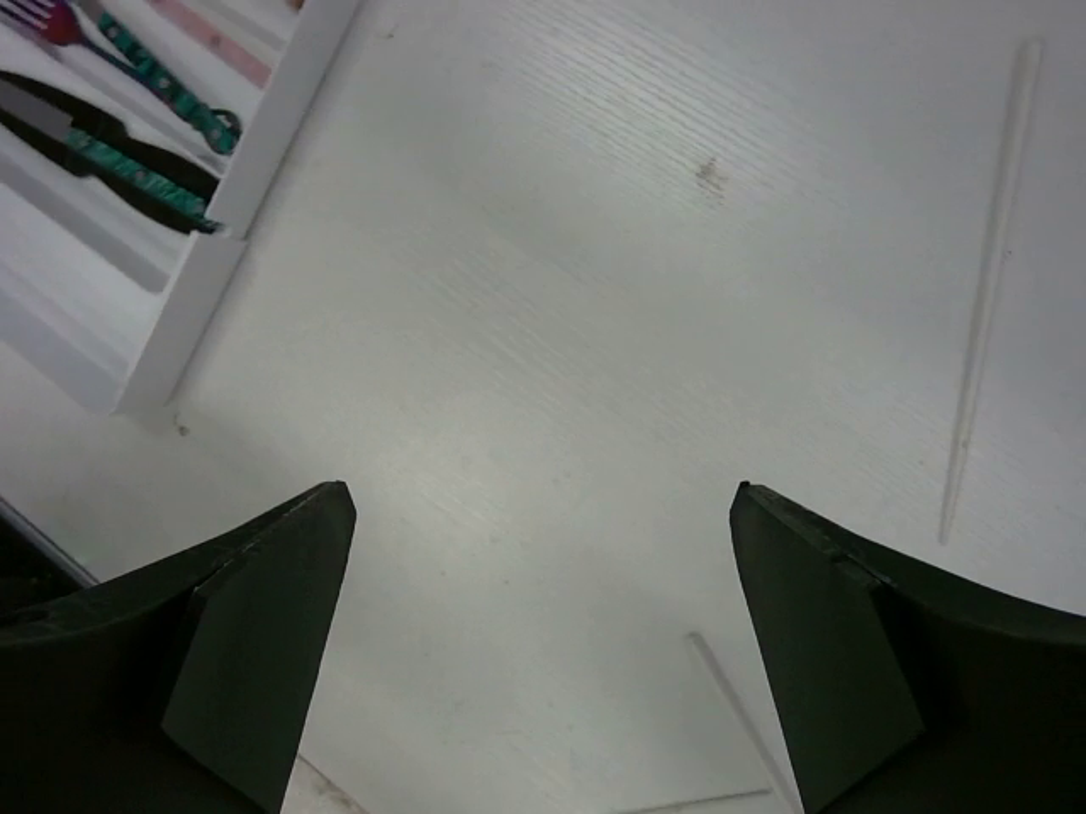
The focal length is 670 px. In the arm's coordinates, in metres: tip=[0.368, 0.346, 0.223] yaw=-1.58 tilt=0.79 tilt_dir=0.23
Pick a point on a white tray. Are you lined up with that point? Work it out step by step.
White tray: pixel (111, 295)
Where the gripper would land if it went straight down: (639, 405)
Error right in the picture ≈ -0.340 m
Error up in the picture ≈ 0.067 m
Picture right, in the arm's axes = (cos(yaw), sin(yaw)) = (cos(-1.58), sin(-1.58)) = (-0.009, -1.000)
Picture up, in the arm's axes = (-sin(yaw), cos(yaw)) = (1.000, -0.009)
Move = error right · picture right + error up · picture up = -0.340 · (-0.009, -1.000) + 0.067 · (1.000, -0.009) = (0.070, 0.339) m
Target = tip + move = (0.368, 0.346) + (0.070, 0.339) = (0.438, 0.685) m
Length of the move = √(0.070² + 0.339²) = 0.346 m
Lined up (within 0.02 m)? 0.346 ≥ 0.02, so no
